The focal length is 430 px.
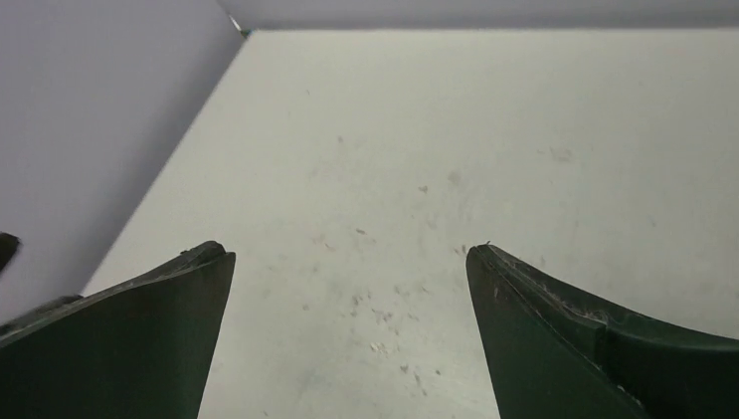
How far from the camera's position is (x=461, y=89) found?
1.927 ft

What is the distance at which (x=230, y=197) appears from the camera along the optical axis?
0.624 meters

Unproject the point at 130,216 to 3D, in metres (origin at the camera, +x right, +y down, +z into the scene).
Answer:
(-0.400, 0.012, 0.709)

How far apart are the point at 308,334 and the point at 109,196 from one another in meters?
0.431

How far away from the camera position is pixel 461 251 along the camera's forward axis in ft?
1.554

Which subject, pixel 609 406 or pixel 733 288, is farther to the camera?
pixel 733 288

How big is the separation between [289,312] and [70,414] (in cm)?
44.8

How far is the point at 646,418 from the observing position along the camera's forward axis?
2.48 inches

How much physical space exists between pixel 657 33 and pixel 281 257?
1.783 ft

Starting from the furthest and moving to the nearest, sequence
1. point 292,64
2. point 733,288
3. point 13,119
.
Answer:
point 292,64
point 13,119
point 733,288

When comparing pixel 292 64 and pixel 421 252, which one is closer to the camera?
pixel 421 252

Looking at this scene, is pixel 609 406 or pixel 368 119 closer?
pixel 609 406

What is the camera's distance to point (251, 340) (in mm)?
499

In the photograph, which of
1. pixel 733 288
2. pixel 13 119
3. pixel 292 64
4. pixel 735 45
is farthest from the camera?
pixel 292 64

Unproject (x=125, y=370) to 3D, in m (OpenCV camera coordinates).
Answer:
(-0.046, 0.031, 0.081)

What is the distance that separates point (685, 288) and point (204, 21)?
818mm

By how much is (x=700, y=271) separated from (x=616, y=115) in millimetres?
192

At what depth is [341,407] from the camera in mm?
432

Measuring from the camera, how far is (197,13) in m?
0.759

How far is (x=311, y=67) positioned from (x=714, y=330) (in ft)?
2.033

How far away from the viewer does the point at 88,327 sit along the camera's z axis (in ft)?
0.241

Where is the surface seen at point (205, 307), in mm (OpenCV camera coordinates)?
(-47, 28, 124)

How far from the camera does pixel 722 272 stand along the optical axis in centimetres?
38.8
